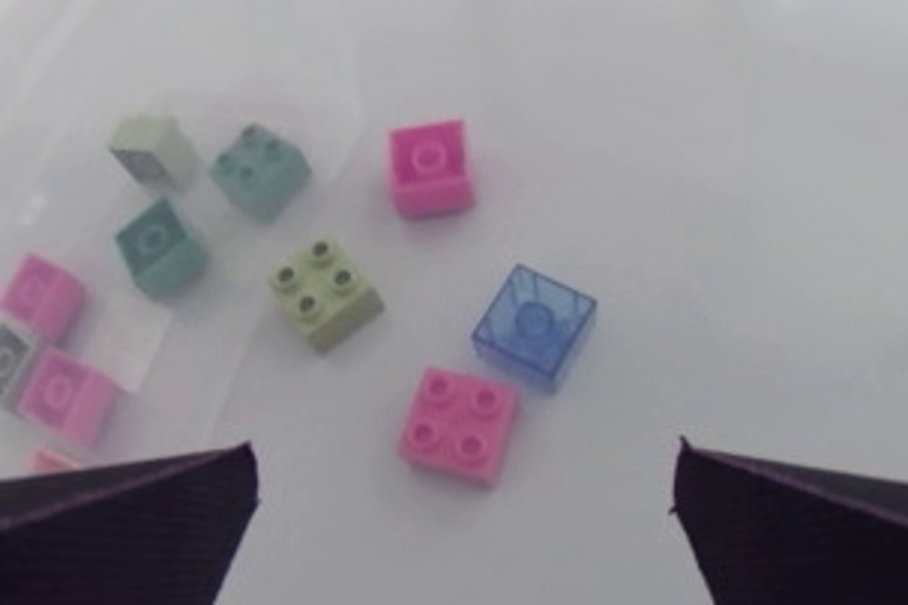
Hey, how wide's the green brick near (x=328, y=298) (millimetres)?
I'd put it at 30 mm.

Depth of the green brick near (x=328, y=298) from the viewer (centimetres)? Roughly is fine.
Close to 24 cm.

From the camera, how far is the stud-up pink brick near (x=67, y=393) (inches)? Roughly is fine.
About 9 in.

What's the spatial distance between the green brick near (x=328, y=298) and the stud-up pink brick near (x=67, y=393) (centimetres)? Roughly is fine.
Close to 12 cm.

